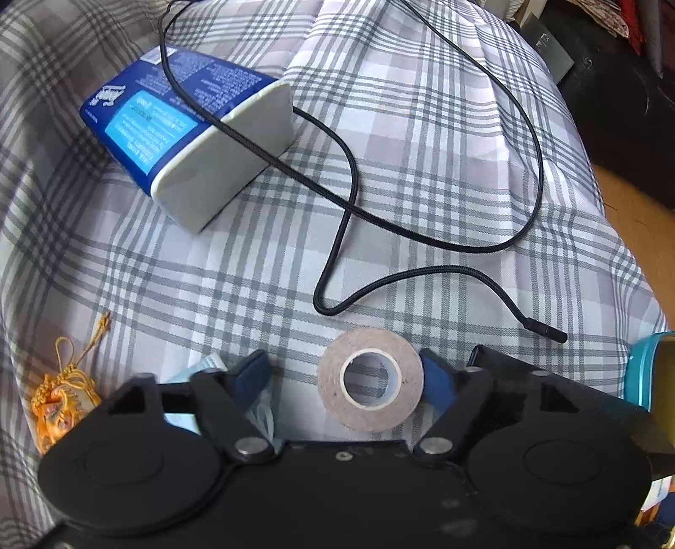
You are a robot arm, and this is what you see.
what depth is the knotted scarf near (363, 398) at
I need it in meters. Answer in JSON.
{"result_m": null}
Estimate how far from the lens the beige tape roll near (370, 379) is. I need it in meters. Answer in JSON.
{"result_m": 0.160}
At which pixel can you see the plaid cloth, and how far away, in meters? Answer in JSON.
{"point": [422, 139], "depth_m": 0.212}
